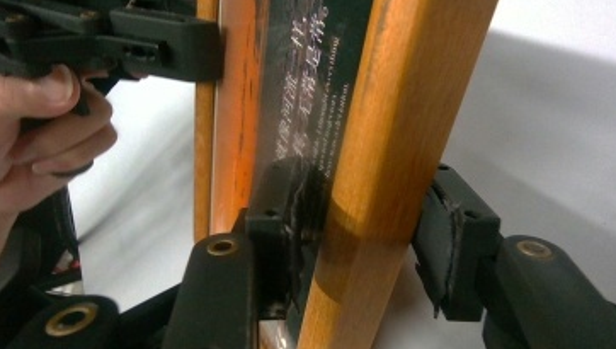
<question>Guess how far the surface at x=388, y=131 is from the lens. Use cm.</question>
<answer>Somewhere near 6.9cm.</answer>
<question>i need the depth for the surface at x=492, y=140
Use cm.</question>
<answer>Approximately 15.4cm.</answer>
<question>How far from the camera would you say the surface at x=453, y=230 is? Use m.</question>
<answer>Roughly 0.072m from the viewpoint.</answer>
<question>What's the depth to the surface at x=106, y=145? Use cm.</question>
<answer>It's 21.2cm away.</answer>
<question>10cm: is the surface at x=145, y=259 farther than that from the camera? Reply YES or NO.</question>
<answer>YES</answer>
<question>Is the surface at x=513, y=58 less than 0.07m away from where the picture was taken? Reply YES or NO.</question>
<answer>NO</answer>
